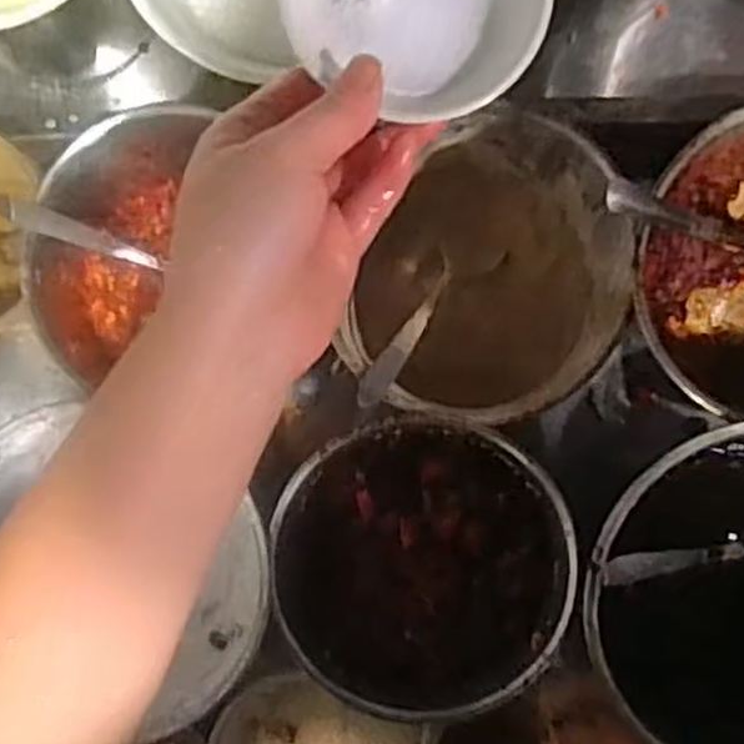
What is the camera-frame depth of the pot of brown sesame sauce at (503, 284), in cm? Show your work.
Edges: (573, 128), (398, 407)
Physical span across the line of sight ≈ 16.0 cm
Span in pixels = sqrt((573 - 398)^2 + (407 - 128)^2) = 329 px
Focal length ≈ 910 px
Distance from the camera = focal length * physical span / span in pixels = 910 * 16.0 / 329 = 44.3 cm
